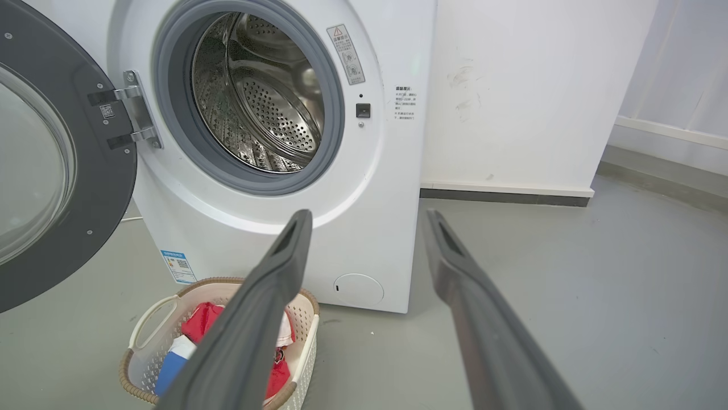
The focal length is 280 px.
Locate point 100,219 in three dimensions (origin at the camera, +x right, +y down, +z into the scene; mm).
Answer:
(-460, 30, 482)

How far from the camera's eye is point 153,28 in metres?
0.440

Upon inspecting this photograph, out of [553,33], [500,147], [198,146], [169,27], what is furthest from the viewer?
[500,147]

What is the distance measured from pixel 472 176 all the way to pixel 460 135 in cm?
17.5

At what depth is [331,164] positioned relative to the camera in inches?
20.04

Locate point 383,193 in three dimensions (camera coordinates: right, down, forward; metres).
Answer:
(0.038, -0.016, 0.497)

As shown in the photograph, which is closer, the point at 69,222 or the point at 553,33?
the point at 69,222

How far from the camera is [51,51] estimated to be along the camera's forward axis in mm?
375

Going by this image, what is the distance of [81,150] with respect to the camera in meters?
0.432

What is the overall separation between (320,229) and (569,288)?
69.0 cm

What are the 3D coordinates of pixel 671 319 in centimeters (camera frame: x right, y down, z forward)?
(75.4, 28.4, 64.4)

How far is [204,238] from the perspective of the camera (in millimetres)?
633

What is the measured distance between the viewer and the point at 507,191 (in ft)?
3.574

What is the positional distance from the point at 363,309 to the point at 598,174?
134.1 centimetres

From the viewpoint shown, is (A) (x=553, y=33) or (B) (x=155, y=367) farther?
(A) (x=553, y=33)

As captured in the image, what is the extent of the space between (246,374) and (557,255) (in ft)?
3.325

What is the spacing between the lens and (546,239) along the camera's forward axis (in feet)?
3.015

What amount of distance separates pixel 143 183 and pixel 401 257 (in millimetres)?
557

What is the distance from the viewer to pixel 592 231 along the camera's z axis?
947 mm

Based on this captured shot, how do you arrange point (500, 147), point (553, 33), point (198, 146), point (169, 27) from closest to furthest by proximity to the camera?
point (169, 27), point (198, 146), point (553, 33), point (500, 147)

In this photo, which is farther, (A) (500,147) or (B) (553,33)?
(A) (500,147)

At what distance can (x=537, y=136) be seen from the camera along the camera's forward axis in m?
0.979

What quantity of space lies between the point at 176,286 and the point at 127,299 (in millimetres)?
125
